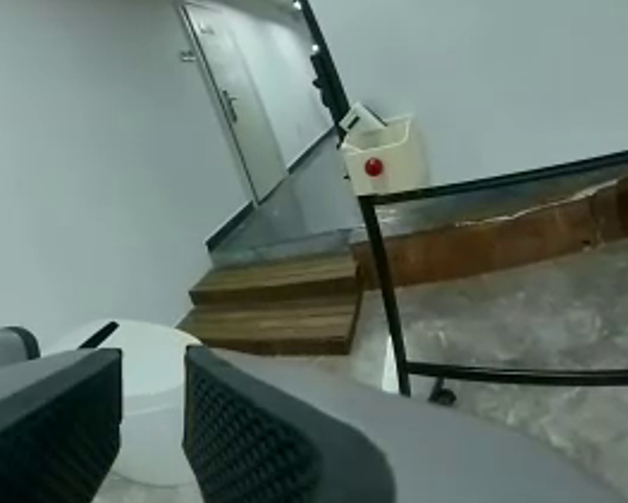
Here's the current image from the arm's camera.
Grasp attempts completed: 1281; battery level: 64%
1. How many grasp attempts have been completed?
1281 grasp attempts
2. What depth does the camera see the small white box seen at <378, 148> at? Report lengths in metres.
I'd say 0.63 meters.
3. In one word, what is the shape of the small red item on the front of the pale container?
Round
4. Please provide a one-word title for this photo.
Indoors
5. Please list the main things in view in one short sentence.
The view contains gripper jaws, wooden steps, a door, a black frame on a wheel, and a pale container with a red spot.
